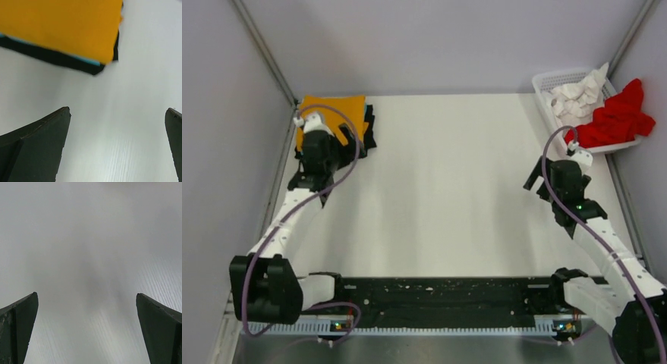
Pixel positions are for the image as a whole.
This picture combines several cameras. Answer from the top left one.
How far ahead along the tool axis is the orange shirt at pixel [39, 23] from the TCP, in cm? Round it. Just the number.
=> 17
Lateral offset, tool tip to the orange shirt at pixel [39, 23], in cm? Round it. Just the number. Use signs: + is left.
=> +12
